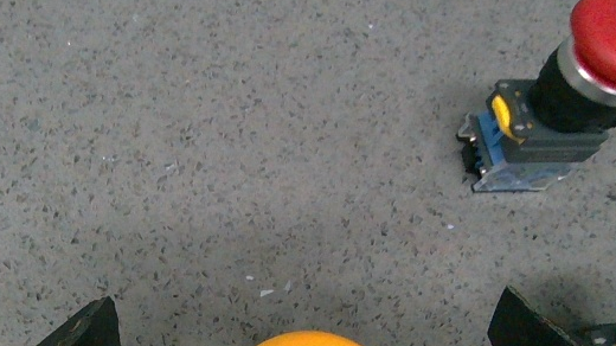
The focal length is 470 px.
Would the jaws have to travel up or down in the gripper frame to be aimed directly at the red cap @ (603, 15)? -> It's up.
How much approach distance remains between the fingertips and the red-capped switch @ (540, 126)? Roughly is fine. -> 8 cm more.
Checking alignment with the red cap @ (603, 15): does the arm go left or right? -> Going by the photo, right.
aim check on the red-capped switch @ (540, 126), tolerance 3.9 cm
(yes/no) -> No
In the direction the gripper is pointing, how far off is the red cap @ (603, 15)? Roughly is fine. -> 7 cm in the pointing direction.
